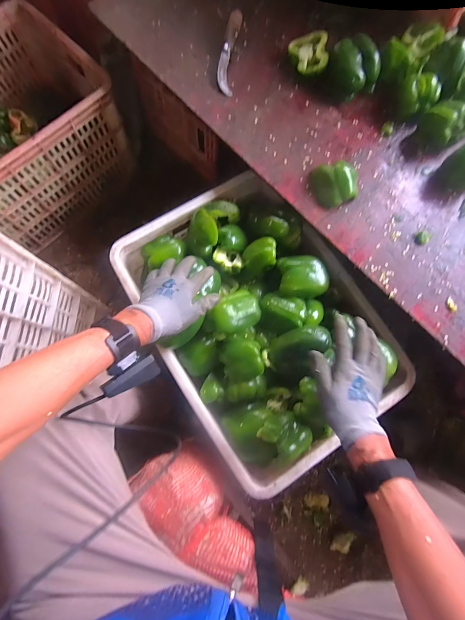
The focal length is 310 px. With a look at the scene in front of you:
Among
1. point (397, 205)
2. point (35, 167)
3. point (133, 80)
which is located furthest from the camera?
point (133, 80)

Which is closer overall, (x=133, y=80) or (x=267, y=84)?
(x=267, y=84)

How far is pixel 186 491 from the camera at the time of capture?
491 mm

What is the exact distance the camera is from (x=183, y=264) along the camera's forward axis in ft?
1.546

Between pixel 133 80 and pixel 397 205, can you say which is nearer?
pixel 397 205

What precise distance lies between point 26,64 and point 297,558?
1.541m

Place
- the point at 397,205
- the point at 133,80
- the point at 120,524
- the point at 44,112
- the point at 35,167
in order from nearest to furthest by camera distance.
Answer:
1. the point at 120,524
2. the point at 397,205
3. the point at 35,167
4. the point at 133,80
5. the point at 44,112

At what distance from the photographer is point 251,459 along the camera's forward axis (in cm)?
54.6

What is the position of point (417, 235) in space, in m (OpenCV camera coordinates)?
(0.328, -0.132, 0.547)

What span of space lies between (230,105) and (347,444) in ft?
2.044

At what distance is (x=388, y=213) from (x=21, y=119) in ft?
3.368

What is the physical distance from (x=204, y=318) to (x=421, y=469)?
26.57 inches

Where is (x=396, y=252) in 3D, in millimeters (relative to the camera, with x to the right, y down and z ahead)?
(287, -100, 539)

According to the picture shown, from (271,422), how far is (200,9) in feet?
2.861

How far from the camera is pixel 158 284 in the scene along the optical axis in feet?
1.417

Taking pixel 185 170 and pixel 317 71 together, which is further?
pixel 185 170

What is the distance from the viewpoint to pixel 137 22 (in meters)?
0.638

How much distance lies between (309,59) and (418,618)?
83.8 centimetres

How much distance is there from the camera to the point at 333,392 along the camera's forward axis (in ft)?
1.389

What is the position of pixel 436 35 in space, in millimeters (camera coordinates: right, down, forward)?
(411, -553, 614)

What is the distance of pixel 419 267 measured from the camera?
53.7cm

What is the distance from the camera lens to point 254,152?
566 millimetres

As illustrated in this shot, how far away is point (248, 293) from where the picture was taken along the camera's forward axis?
0.561 meters
